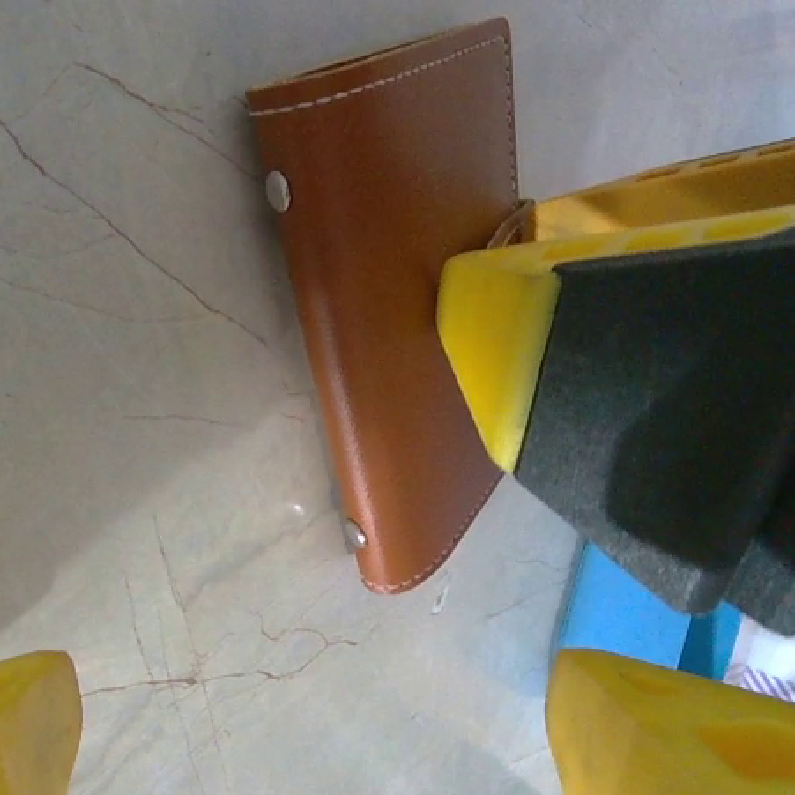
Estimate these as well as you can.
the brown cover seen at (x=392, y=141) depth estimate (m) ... 0.119
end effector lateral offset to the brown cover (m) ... 0.014 right
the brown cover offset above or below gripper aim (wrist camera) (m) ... 0.064 up
